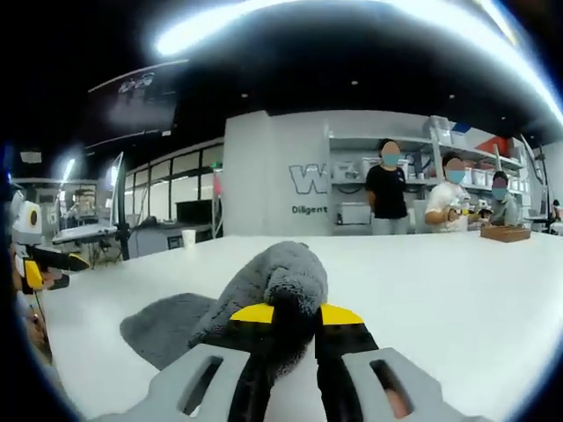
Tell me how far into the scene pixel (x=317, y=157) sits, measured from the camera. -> 2.76 meters
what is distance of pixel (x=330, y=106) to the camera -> 2.60 meters
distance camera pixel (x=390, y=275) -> 0.40 meters
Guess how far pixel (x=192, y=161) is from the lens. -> 3.71 meters
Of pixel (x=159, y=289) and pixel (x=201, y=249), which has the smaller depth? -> Pixel (x=159, y=289)
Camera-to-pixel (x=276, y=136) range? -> 2.82 meters
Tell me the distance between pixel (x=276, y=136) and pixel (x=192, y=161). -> 2.23 meters
